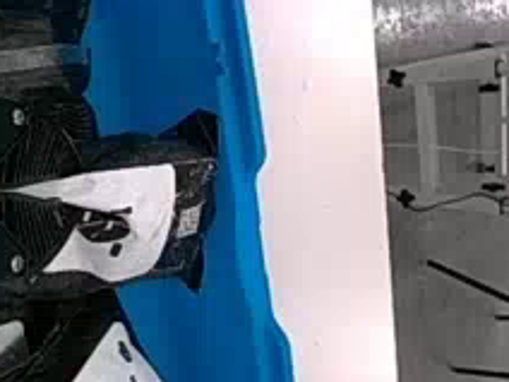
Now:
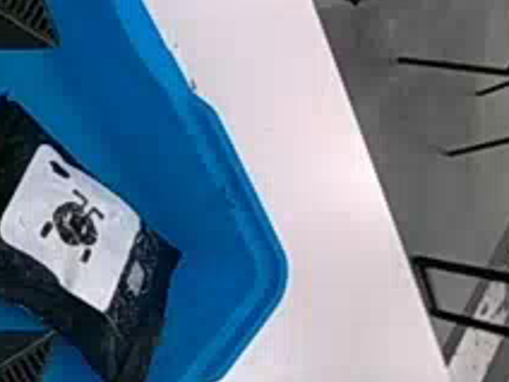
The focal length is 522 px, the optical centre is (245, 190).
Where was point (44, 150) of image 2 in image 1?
[116, 328]
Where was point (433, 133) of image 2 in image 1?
[444, 344]
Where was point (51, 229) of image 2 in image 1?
out of view
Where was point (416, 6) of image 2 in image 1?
[457, 218]
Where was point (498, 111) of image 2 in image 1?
out of view
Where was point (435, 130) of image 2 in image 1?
[447, 342]
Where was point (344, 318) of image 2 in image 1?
out of view
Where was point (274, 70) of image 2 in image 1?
[336, 286]
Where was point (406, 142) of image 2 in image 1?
[416, 346]
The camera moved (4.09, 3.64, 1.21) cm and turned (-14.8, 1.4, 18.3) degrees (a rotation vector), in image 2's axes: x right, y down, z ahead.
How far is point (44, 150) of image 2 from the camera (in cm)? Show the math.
Match in image 1: (116, 328)
Lens distortion: small
Without the rotation = (116, 328) rotated by (14.8, -1.4, -18.3) degrees = (136, 227)
Shift in x = 136 − 44 = 92 px
Pixels from centre = 136 − 245 = -109 px
Depth = (focal length × move right − pixels from centre × move ahead) ÷ shift = (522 × 4.09 − (-109) × 1.21) ÷ 92 = (2134.98 − (-131.89)) ÷ 92 = 2266.87 ÷ 92 = 24.6 cm
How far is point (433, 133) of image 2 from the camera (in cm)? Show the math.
Match in image 1: (444, 344)
Lens distortion: small
Without the rotation = (444, 344) rotated by (14.8, -1.4, -18.3) degrees = (441, 141)
Shift in x = 441 − 433 = 8 px, too small to triangulate
Depth by eye ≈ 211.4 cm
